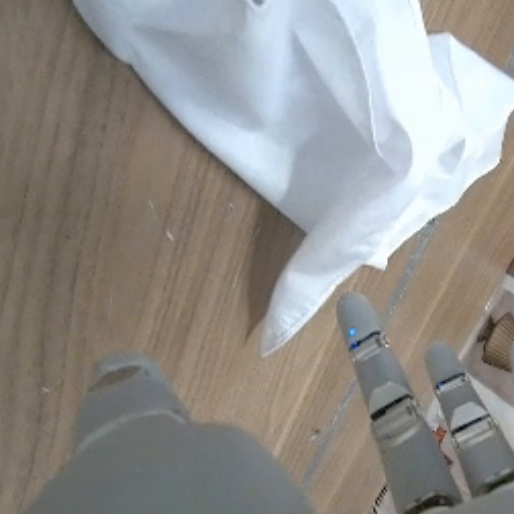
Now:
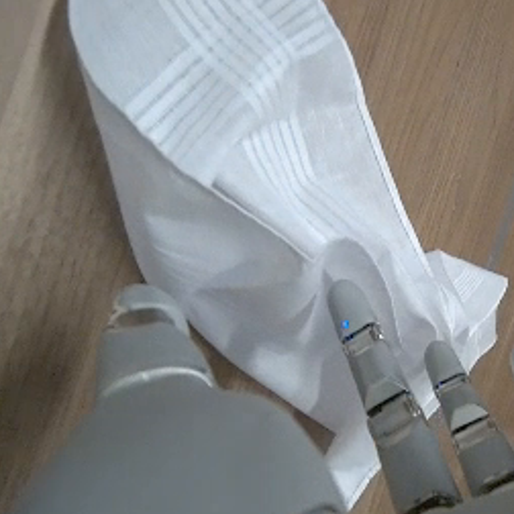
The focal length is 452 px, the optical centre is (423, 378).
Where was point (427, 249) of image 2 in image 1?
[432, 31]
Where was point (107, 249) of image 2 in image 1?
out of view
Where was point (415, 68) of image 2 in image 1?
out of view
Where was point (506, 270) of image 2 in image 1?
out of view
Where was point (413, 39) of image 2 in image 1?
out of view
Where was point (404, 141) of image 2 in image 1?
out of view
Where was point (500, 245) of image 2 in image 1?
out of view
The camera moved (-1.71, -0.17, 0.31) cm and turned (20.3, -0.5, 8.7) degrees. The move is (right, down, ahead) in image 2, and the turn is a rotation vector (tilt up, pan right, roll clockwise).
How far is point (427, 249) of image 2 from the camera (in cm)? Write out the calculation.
Match in image 1: (432, 31)
Lens distortion: small, but non-square pixels can throw off triangulation
Depth ~ 35.6 cm
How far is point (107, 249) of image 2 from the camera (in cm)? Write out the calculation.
Match in image 1: out of view, so can't triangulate
Depth ~ 17.7 cm
